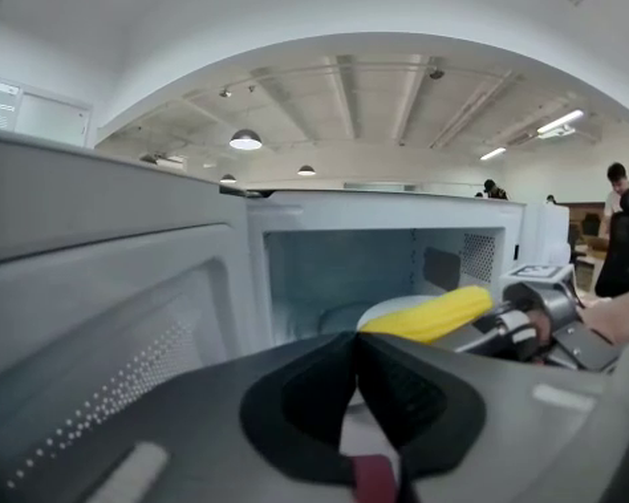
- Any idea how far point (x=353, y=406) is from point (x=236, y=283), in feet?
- 0.7 feet
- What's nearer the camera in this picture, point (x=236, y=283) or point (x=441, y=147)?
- point (x=236, y=283)
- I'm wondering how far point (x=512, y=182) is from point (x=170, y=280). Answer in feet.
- 21.0 feet
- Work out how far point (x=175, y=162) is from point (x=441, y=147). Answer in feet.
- 21.4 feet
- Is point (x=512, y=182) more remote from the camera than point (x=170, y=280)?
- yes
